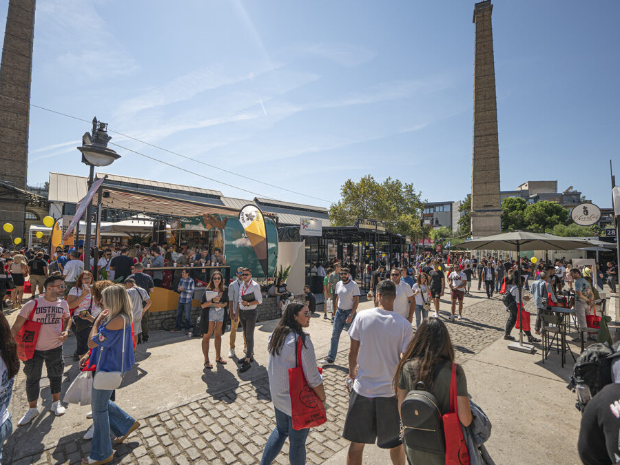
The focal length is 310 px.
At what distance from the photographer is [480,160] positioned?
40316 mm

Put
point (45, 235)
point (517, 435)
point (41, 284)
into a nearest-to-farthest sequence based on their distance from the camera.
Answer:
point (517, 435) → point (41, 284) → point (45, 235)

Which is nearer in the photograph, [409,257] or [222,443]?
[222,443]

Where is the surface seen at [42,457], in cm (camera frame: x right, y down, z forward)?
(-281, 236, 331)

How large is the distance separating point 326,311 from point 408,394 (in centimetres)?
816

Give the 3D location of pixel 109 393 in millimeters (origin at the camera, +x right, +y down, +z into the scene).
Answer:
(-2009, 1618, 3166)

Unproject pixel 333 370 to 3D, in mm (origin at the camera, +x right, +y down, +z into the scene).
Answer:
(437, 2580, 5810)

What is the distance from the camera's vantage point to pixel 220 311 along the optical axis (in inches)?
226

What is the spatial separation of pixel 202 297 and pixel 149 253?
7.86 m

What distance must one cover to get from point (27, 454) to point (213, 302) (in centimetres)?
282

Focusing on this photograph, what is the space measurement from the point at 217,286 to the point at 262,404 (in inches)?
90.7

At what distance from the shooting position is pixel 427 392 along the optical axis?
2042mm

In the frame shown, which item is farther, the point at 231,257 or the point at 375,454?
the point at 231,257

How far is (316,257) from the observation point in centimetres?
2504

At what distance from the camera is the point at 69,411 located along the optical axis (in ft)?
13.9

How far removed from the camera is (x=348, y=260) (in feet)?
57.2

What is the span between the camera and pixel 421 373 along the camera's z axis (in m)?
2.15

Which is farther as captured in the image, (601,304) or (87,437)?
(601,304)

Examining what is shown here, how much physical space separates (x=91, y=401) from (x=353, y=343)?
2.71m

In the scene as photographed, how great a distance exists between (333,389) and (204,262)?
686cm

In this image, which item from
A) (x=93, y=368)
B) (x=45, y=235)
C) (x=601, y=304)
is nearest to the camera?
(x=93, y=368)

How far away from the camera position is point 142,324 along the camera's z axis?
7.31m

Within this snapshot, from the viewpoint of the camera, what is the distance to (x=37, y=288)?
40.9 ft
